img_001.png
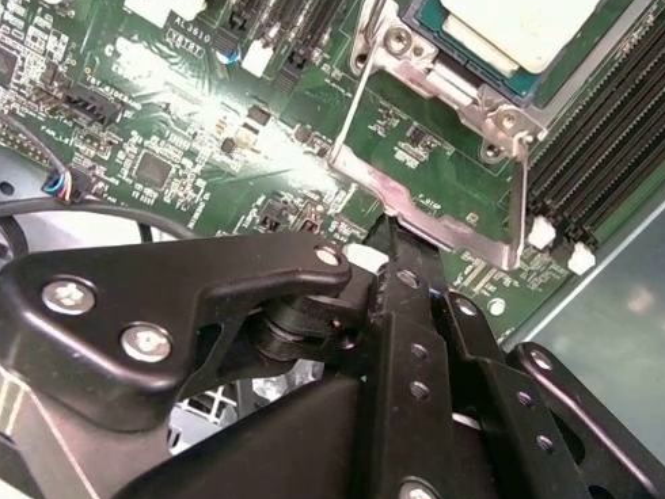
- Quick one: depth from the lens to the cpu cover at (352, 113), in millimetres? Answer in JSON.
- {"value_mm": 186}
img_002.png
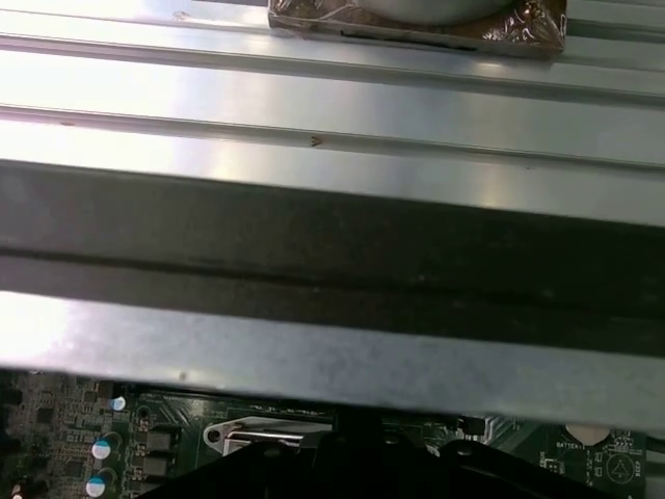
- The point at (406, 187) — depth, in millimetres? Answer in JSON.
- {"value_mm": 221}
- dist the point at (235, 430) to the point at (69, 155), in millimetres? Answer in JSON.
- {"value_mm": 164}
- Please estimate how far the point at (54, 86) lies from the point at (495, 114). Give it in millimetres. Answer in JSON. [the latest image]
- {"value_mm": 240}
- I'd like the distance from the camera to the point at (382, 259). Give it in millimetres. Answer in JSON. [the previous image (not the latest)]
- {"value_mm": 136}
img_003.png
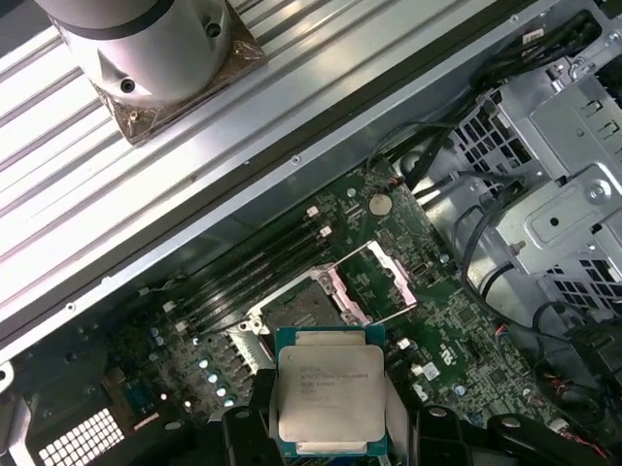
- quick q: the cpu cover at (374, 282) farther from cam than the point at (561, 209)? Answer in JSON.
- {"value": true}
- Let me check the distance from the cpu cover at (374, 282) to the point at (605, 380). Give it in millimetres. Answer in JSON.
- {"value_mm": 179}
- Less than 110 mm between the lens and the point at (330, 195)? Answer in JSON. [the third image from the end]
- {"value": false}
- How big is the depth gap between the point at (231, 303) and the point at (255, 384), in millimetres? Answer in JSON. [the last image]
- {"value_mm": 200}
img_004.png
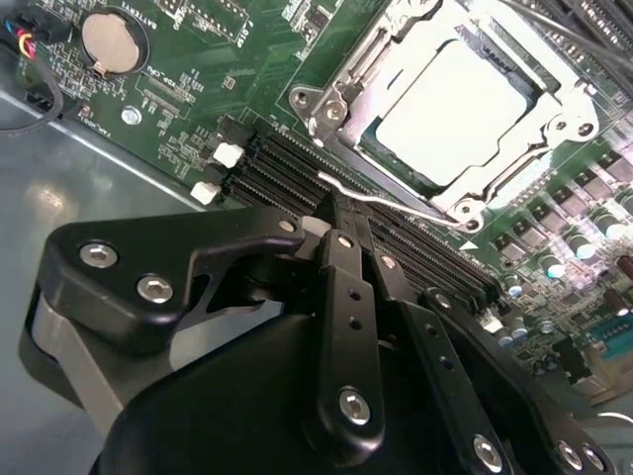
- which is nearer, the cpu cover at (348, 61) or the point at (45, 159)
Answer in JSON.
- {"value": "cpu cover at (348, 61)"}
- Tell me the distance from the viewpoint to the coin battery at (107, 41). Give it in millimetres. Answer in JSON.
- {"value_mm": 136}
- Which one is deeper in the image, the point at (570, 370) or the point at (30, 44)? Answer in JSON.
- {"value": "point at (570, 370)"}
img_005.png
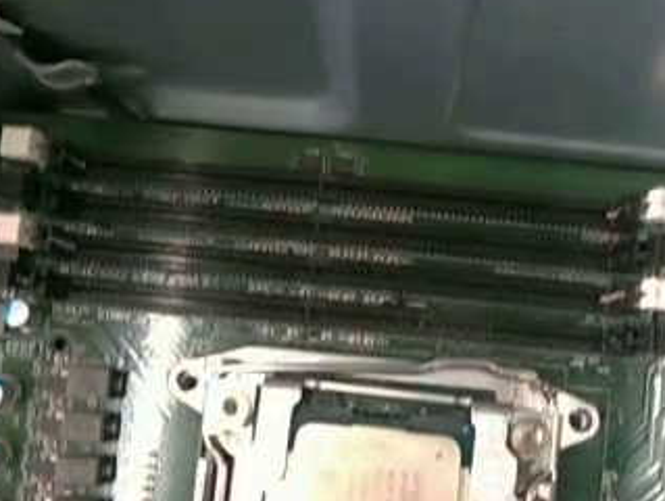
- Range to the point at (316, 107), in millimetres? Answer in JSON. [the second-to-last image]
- {"value_mm": 146}
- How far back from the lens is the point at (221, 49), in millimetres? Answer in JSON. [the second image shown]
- {"value_mm": 225}
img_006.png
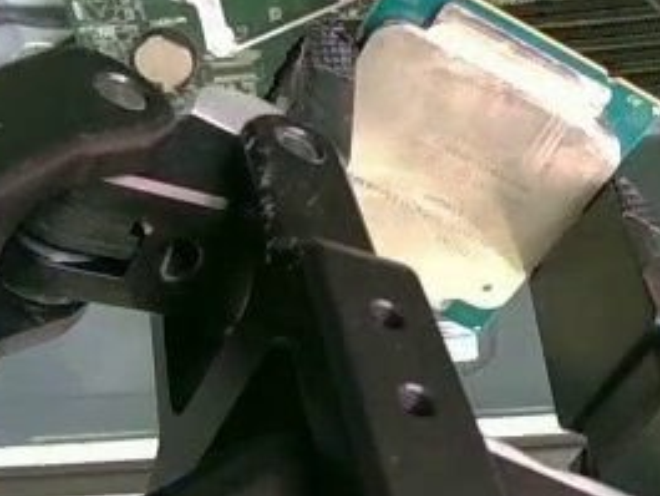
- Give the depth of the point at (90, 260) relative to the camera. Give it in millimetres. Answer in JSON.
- {"value_mm": 105}
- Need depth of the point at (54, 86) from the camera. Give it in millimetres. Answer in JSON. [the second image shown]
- {"value_mm": 219}
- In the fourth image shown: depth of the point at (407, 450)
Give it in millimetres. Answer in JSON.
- {"value_mm": 67}
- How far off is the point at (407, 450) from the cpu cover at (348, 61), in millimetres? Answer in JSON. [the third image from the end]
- {"value_mm": 120}
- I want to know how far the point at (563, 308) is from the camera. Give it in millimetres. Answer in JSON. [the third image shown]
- {"value_mm": 349}
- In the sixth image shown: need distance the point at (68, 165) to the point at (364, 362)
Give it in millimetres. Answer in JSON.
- {"value_mm": 35}
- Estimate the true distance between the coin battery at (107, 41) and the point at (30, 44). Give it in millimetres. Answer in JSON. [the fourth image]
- {"value_mm": 23}
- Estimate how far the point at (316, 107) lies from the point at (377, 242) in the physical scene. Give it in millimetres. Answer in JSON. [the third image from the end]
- {"value_mm": 69}
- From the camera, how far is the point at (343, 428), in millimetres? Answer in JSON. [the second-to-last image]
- {"value_mm": 186}
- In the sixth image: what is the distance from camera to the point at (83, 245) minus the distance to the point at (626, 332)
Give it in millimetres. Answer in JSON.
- {"value_mm": -21}
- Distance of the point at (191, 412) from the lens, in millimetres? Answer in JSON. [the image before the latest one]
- {"value_mm": 196}
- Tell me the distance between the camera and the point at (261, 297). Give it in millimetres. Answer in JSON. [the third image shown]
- {"value_mm": 341}
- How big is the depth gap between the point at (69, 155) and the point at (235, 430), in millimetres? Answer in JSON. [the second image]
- {"value_mm": 39}
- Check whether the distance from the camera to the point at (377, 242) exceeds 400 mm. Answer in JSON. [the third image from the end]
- {"value": false}
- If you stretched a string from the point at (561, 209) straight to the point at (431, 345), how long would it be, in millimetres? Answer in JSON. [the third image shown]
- {"value_mm": 151}
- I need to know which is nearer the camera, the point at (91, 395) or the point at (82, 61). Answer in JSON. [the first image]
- {"value": "point at (91, 395)"}
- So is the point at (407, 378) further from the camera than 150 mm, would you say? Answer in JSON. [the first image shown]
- {"value": false}
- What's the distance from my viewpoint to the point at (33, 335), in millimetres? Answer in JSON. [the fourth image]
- {"value_mm": 75}
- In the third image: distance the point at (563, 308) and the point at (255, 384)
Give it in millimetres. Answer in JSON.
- {"value_mm": 328}
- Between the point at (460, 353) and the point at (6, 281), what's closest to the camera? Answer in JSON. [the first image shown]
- {"value": "point at (6, 281)"}
